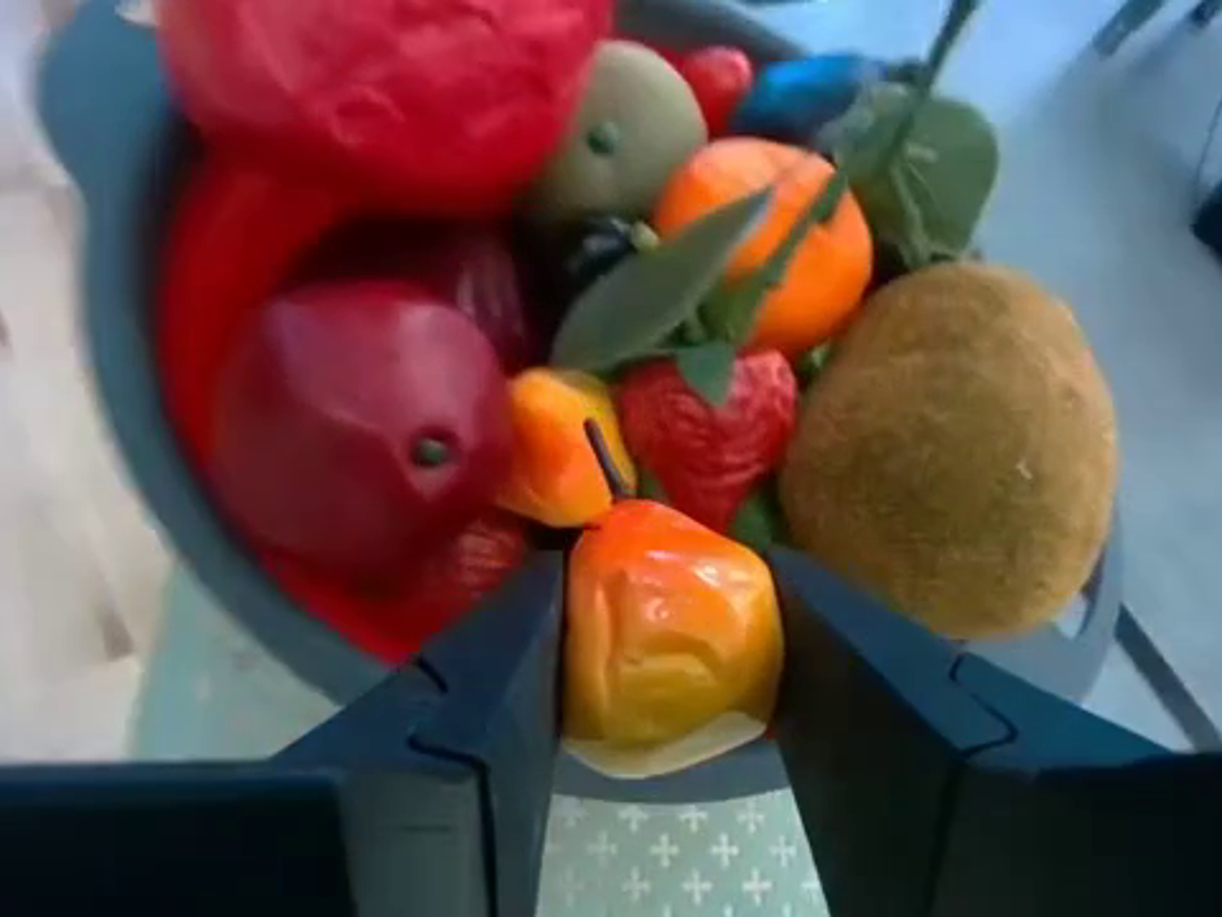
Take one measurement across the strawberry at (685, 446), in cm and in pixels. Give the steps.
Physical size ≈ 2.8 cm
Edges: (630, 452), (789, 437)
Size in the image = √((789 − 630)² + (452 − 437)²) = 160 px
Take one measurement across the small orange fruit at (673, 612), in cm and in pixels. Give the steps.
Physical size ≈ 3.0 cm
Edges: (673, 510), (673, 770)
Size in the image = 770 − 510 = 260 px
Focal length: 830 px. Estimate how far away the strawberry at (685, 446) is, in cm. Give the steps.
Depth = focal length × physical size / size in the image = 830 × 2.8 / 160 = 14.5 cm
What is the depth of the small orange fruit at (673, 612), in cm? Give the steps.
Depth = focal length × physical size / size in the image = 830 × 3.0 / 260 = 9.6 cm
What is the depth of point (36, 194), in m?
0.376
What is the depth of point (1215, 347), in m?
2.029
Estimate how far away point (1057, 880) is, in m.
0.049
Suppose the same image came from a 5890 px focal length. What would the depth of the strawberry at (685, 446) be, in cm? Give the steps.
Depth = focal length × physical size / size in the image = 5890 × 2.8 / 160 = 103.1 cm
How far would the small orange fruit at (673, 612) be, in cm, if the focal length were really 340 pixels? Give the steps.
Depth = focal length × physical size / size in the image = 340 × 3.0 / 260 = 3.9 cm
